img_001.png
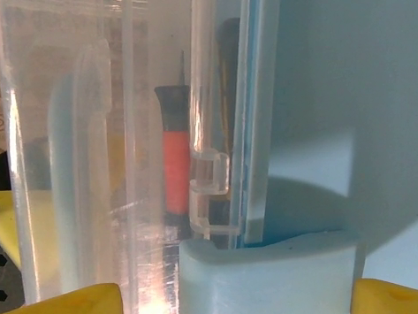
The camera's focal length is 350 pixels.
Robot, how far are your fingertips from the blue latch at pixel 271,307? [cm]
1.3
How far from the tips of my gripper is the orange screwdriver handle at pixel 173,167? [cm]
3.9
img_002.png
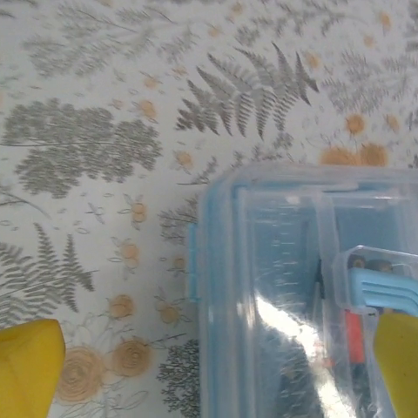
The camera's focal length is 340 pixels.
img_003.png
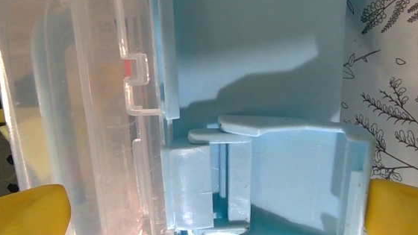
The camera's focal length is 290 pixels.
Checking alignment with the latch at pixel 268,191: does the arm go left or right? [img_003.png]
right
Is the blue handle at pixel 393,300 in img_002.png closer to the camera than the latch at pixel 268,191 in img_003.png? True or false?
false
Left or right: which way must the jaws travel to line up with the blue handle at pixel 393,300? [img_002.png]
right
